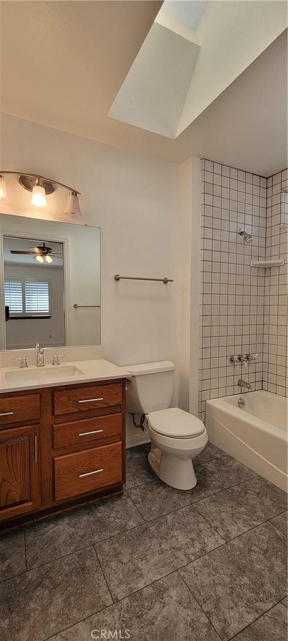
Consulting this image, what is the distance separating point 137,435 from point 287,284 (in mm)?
1902

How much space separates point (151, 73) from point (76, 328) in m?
1.71

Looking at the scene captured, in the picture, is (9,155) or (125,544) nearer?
(125,544)

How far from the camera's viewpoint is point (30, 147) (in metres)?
1.86

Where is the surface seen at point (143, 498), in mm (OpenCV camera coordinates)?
(-2, 1103, 1717)

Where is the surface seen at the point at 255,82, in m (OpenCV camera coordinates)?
(0.61, -1.29, 1.51)

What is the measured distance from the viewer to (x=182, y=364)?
2482 millimetres

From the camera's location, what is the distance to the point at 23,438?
1431 mm

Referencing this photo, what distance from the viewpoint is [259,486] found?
1850 mm

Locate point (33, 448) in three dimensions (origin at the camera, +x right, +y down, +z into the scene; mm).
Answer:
(-580, 667, 1450)

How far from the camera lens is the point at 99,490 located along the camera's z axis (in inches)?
64.7

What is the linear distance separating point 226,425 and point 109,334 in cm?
122

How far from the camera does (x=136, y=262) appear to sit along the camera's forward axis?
2.28m

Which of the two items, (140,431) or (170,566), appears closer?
(170,566)

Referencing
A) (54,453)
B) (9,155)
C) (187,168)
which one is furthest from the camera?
(187,168)

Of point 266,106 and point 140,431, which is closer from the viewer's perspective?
point 266,106

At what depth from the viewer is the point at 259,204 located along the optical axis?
8.77ft

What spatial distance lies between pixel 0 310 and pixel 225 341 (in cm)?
187

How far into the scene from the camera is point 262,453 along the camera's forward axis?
196 cm

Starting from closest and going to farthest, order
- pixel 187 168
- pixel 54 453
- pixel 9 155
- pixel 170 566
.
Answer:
pixel 170 566
pixel 54 453
pixel 9 155
pixel 187 168

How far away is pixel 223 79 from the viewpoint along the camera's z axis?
4.99ft

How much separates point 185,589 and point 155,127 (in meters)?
2.59

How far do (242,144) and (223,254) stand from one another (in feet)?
2.76
